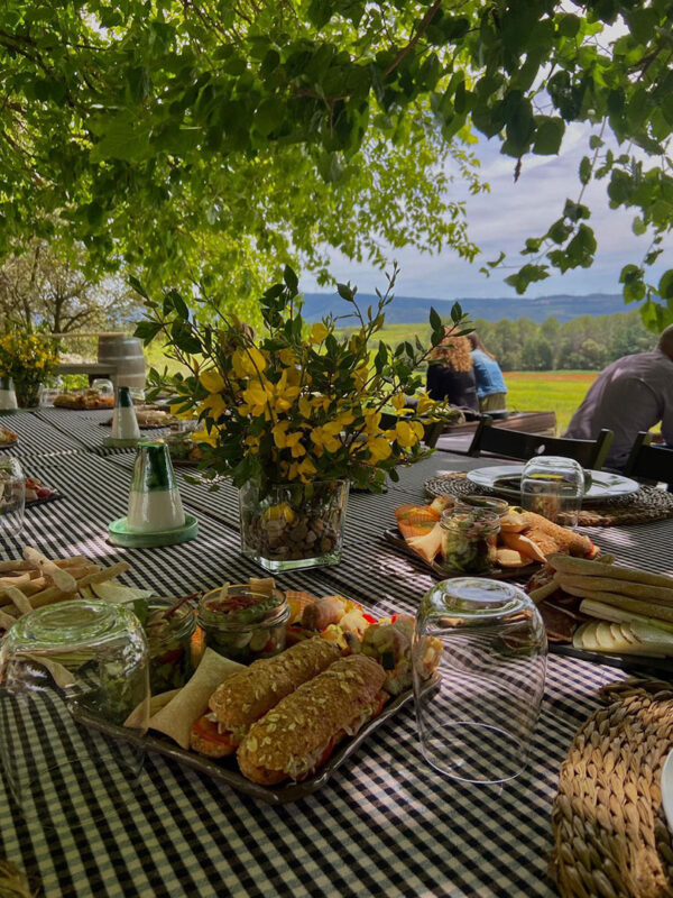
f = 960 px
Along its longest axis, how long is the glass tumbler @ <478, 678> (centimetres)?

12.0 centimeters

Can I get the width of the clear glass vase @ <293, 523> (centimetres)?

9.5 centimeters

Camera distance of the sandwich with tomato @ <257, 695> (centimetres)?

54.3 centimeters

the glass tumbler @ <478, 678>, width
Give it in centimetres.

7.6 centimeters

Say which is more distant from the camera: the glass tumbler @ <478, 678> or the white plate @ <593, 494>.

The white plate

